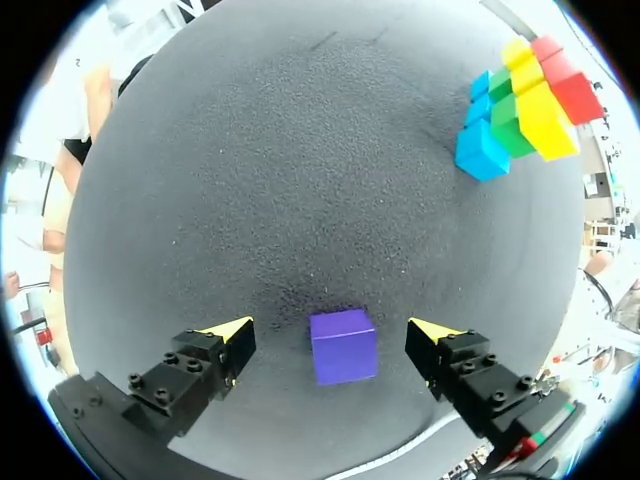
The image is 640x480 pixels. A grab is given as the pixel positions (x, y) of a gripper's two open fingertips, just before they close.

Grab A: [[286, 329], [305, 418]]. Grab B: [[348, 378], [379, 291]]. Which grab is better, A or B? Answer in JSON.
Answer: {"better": "B", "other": "slips"}

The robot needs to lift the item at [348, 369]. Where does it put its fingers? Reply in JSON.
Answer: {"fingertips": [[292, 342], [384, 332]]}

